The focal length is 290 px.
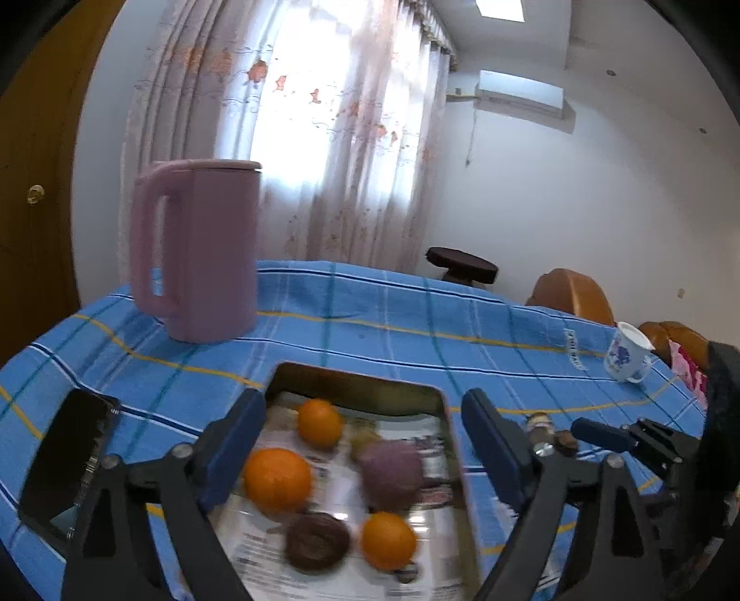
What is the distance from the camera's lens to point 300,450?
204mm

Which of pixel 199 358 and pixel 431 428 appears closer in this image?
pixel 431 428

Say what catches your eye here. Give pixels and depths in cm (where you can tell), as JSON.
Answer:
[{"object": "metal tin tray", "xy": [356, 379], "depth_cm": 24.2}, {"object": "dark brown fruit", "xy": [317, 541], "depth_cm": 11.7}, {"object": "pink kettle", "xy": [199, 254], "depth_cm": 26.7}, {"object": "white mug", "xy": [628, 354]}, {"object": "black phone", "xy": [64, 463]}, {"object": "purple fruit", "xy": [392, 472], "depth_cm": 15.6}]

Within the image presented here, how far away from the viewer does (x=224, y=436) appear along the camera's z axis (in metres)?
0.079

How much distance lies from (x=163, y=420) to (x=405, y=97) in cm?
218.4

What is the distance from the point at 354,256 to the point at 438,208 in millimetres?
1249

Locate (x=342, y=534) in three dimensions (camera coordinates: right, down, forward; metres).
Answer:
(-0.011, 0.120, 0.121)

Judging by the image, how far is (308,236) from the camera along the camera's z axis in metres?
1.408

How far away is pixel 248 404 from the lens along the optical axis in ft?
0.324

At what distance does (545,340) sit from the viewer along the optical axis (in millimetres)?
442

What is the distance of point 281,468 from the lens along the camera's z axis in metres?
0.152

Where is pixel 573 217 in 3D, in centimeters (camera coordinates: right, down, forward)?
(187.5, -87.0, 187.5)

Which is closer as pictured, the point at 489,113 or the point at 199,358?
the point at 199,358

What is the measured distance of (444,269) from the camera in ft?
7.991

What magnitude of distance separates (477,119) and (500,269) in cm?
147.1

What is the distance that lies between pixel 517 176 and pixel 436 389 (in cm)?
259.7

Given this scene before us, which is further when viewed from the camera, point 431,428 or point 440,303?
point 440,303

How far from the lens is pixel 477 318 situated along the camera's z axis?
0.443 m
